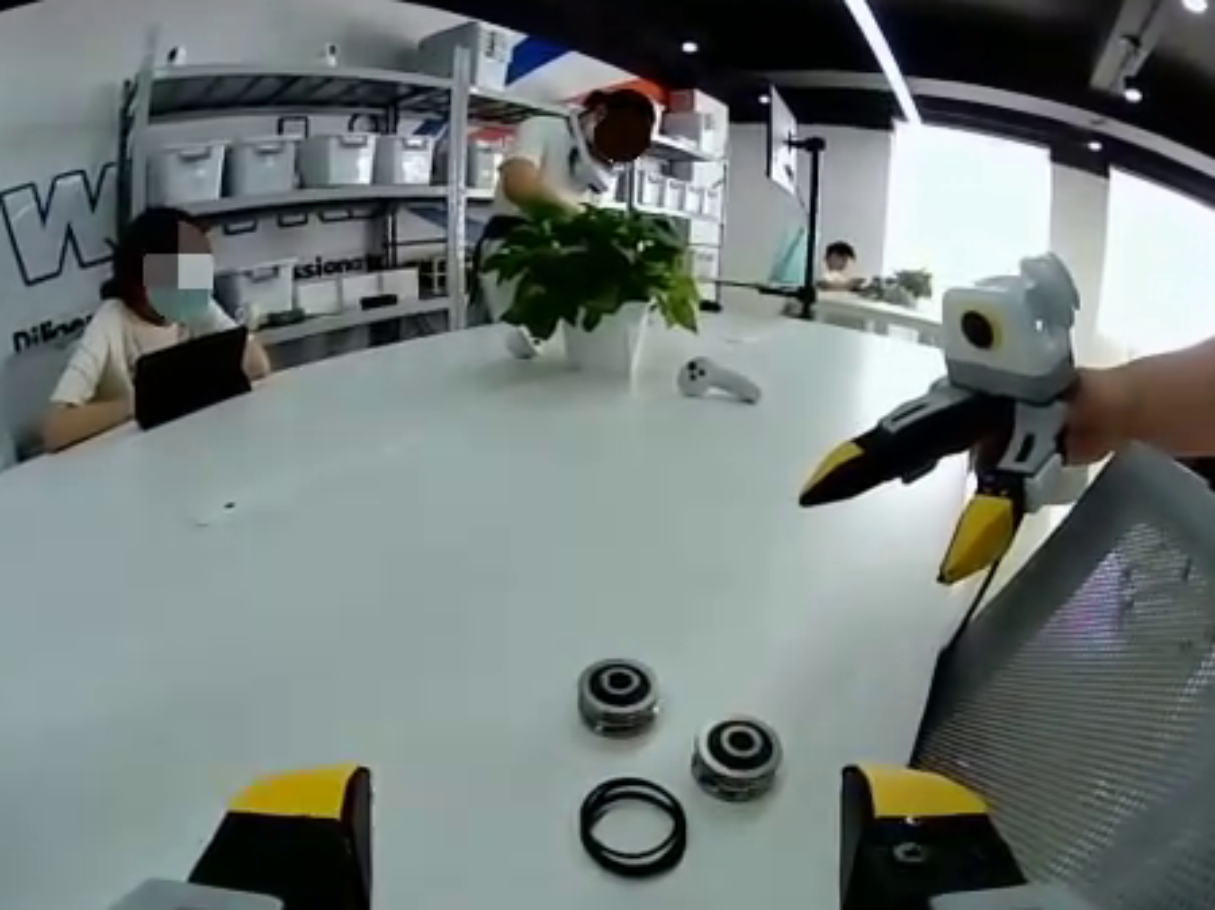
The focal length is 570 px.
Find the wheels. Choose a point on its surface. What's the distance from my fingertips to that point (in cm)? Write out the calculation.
Where the fingertips would meet: at (645, 779), depth ~ 11.6 cm
Wheels: at (616, 695), depth ~ 27.9 cm
Forward = object depth - fingertip depth = 27.9 - 11.6 = 16.3 cm
Right of the fingertips ~ -1.0 cm
Down from the fingertips ~ 3.4 cm
Straight-line distance = sqrt(forward**2 + right**2 + down**2) = sqrt(16.3**2 + (-1.0)**2 + 3.4**2) = 16.7 cm
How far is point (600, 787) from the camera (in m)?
0.245
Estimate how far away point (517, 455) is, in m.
0.614
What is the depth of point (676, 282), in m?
0.888
